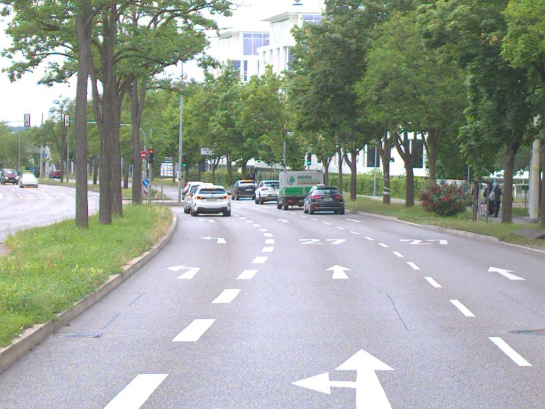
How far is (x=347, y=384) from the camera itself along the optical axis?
552 inches

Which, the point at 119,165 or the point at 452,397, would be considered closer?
the point at 452,397

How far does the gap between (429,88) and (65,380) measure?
6122cm

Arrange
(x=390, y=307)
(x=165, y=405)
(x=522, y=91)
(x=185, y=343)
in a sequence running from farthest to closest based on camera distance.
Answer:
(x=522, y=91)
(x=390, y=307)
(x=185, y=343)
(x=165, y=405)

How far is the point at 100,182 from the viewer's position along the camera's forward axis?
4523 cm

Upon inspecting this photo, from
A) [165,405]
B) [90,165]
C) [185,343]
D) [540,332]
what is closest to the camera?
[165,405]

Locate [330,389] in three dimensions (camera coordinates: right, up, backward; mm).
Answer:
(457, -1434, -13821)

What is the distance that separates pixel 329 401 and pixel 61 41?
1938 inches

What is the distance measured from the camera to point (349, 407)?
1268 cm

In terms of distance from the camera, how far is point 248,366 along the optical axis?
15482 mm

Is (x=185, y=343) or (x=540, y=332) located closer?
(x=185, y=343)

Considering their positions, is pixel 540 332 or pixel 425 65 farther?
pixel 425 65

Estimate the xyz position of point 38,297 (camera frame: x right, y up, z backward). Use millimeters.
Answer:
(-2474, -976, -18684)

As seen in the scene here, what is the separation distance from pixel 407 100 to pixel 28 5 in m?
26.5

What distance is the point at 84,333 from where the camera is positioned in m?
18.9

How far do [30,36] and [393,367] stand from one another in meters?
46.0

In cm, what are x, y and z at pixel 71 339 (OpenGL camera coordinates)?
(-207, -137, -1816)

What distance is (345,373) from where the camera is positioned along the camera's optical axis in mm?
14987

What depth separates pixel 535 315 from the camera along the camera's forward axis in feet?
71.3

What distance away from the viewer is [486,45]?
52692 mm

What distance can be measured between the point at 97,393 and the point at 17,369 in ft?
5.05

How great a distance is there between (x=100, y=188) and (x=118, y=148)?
8.84m

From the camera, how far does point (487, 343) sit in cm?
1785
